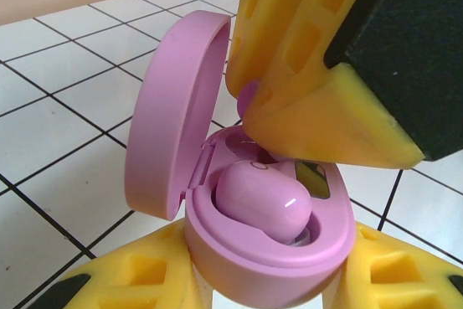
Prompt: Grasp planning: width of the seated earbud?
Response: 0.013 meters

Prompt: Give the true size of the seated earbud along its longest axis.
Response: Around 0.021 meters, longest side.

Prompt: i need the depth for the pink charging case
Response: Its depth is about 0.061 meters.

